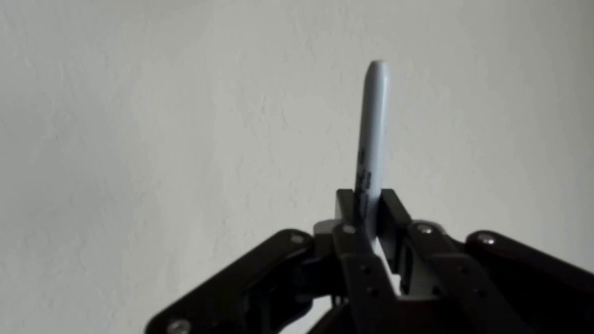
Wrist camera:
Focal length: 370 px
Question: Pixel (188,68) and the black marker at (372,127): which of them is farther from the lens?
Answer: Of the pair pixel (188,68) and the black marker at (372,127), the one farther out is pixel (188,68).

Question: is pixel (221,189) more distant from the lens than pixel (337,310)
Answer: Yes.

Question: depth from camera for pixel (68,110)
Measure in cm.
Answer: From where the picture was taken, pixel (68,110) is about 28.5 cm away.

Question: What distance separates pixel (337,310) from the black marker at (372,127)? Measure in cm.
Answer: The direct distance between pixel (337,310) and the black marker at (372,127) works out to 7.6 cm.

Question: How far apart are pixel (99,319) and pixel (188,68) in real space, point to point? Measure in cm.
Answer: Going straight from pixel (99,319) to pixel (188,68) covers 22.4 cm.

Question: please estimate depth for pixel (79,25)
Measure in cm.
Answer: The depth of pixel (79,25) is 27.9 cm.

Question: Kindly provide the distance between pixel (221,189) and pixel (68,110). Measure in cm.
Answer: The direct distance between pixel (221,189) and pixel (68,110) works out to 13.3 cm.

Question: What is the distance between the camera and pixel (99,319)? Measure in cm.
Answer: In this image, the depth of pixel (99,319) is roughly 31.0 cm.

